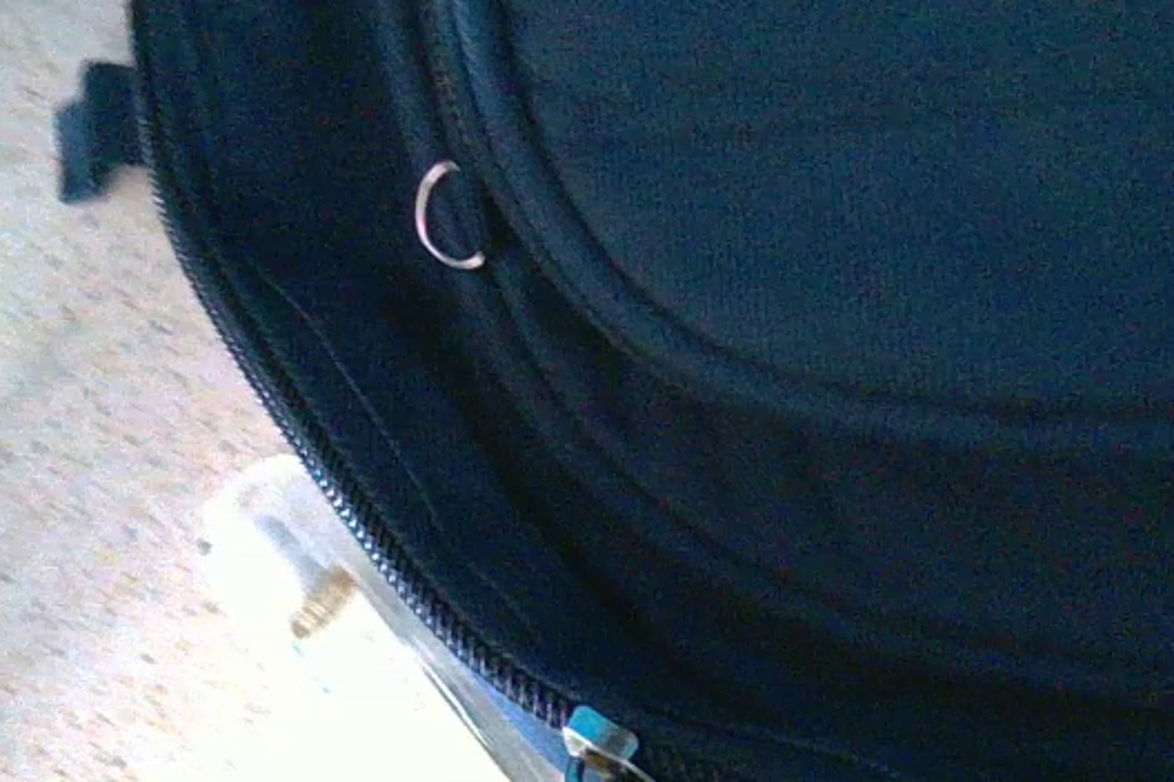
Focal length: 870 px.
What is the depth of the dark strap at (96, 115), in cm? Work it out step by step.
Physical size ≈ 3.3 cm
Endpoints: (93, 62), (102, 189)
Size in the image = √((102 - 93)² + (189 - 62)²) = 127 px
Distance = focal length · physical size / size in the image = 870 · 3.3 / 127 = 22.6 cm
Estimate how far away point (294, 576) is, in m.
0.221
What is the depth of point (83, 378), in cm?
24.5
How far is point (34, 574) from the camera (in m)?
0.258
